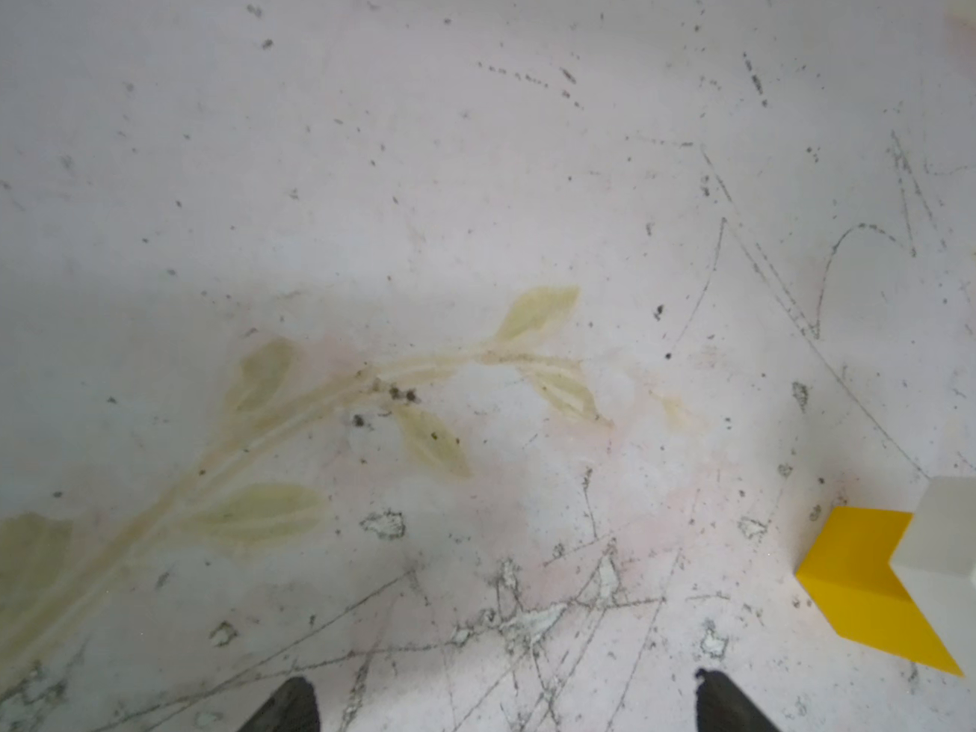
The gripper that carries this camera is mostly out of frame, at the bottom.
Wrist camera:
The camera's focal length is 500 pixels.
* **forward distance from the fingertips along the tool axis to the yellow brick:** 5.7 centimeters
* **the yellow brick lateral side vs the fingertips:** right
